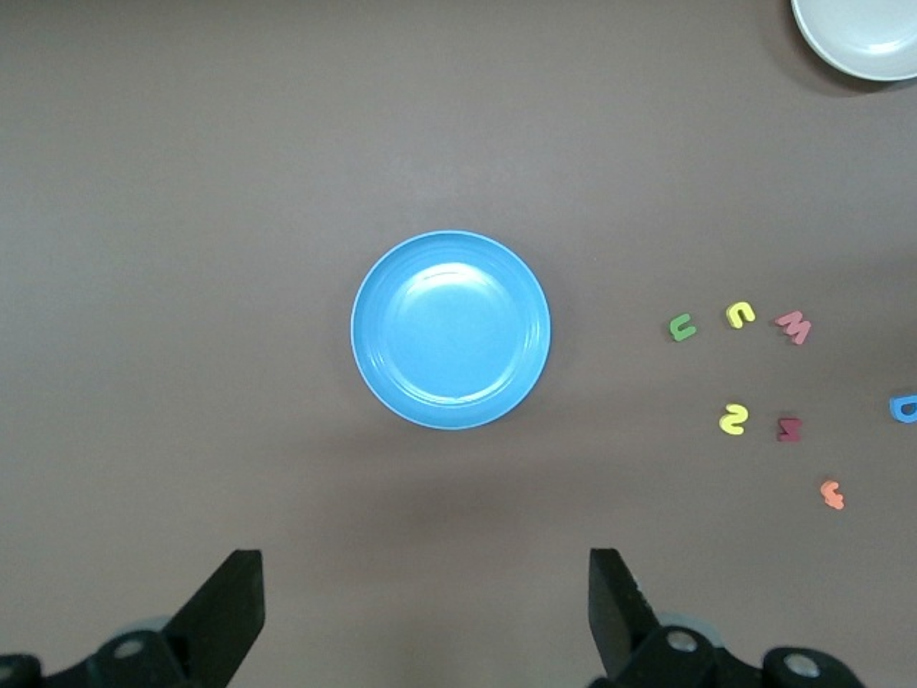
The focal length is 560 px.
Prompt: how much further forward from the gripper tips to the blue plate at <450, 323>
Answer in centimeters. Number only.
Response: 41

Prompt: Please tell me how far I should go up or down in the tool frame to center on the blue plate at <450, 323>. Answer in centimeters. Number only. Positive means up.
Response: 5

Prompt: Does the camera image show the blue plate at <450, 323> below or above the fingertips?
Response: above

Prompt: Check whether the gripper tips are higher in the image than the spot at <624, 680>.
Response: yes

